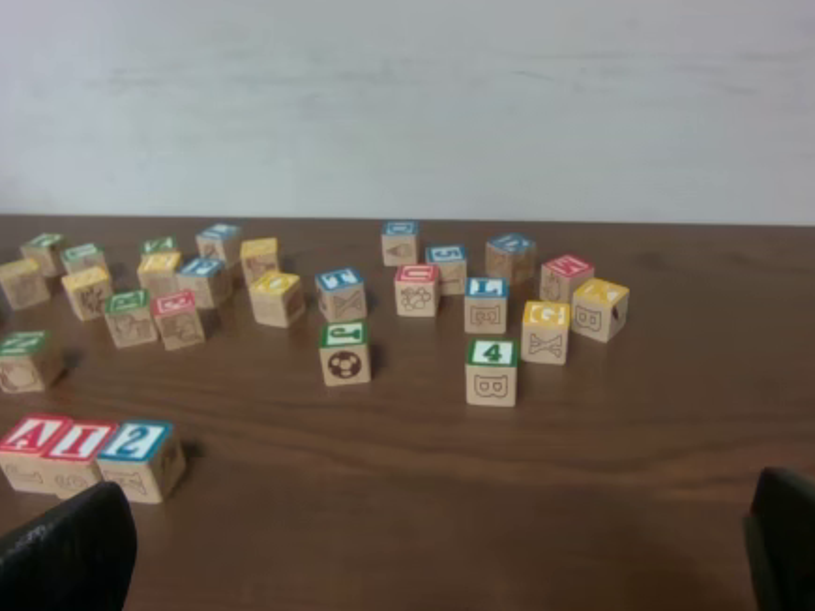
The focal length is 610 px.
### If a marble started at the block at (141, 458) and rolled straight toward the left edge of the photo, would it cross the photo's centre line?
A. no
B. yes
A. no

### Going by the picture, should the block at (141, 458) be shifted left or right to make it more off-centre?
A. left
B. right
A. left

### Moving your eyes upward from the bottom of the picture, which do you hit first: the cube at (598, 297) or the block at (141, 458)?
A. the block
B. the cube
A. the block

